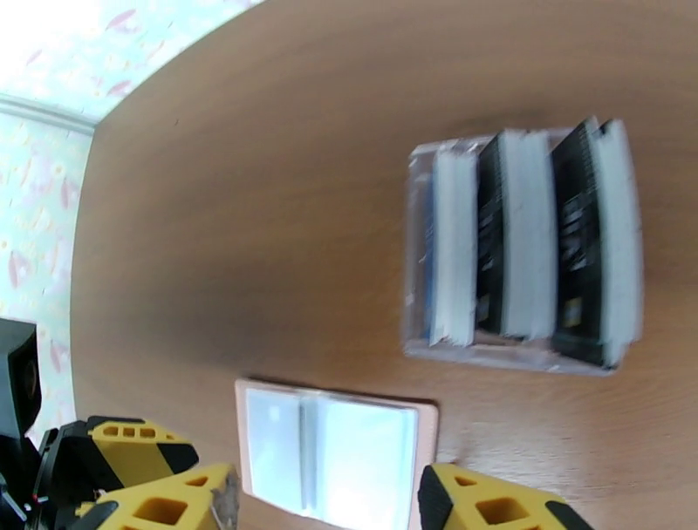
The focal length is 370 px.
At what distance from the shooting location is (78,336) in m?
0.485

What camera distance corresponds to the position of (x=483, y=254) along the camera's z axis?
15.5cm

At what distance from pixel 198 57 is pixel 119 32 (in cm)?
16.4

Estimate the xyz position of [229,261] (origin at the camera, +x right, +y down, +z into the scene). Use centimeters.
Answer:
(-9.7, -2.3, 30.3)

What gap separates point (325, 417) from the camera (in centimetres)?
24.8

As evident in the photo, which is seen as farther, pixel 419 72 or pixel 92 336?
pixel 92 336

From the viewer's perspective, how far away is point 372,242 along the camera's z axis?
0.240m

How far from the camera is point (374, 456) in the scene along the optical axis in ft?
0.748

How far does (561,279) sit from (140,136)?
0.503 metres

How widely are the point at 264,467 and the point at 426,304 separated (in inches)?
7.39

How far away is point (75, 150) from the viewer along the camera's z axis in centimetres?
54.5

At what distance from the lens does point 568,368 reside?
176 mm

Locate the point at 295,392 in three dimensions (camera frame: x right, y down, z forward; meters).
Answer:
(-0.035, 0.076, 0.263)

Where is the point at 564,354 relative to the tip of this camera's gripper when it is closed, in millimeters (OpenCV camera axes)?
(92, -21, 43)

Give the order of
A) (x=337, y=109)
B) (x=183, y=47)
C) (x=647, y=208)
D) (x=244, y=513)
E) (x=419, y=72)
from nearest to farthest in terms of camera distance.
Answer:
(x=647, y=208) → (x=419, y=72) → (x=337, y=109) → (x=244, y=513) → (x=183, y=47)

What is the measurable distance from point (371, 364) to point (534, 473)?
131 mm

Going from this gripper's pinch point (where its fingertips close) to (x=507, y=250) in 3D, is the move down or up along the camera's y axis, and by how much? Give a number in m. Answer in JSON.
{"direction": "up", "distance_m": 0.064}

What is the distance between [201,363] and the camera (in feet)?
1.034

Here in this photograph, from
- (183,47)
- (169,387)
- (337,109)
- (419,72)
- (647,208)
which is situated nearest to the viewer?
(647,208)

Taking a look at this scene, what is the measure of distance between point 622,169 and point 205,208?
0.325m

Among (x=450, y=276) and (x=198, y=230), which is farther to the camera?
(x=198, y=230)

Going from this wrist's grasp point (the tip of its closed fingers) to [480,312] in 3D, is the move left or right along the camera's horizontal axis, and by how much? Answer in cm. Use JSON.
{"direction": "right", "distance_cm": 5.8}

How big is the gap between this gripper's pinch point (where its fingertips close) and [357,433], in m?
0.154

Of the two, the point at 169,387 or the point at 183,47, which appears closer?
the point at 169,387

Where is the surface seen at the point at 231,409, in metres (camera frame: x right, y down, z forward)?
(-0.096, 0.104, 0.295)

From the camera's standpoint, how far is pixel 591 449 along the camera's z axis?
0.534 ft

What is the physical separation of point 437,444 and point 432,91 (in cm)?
23.5
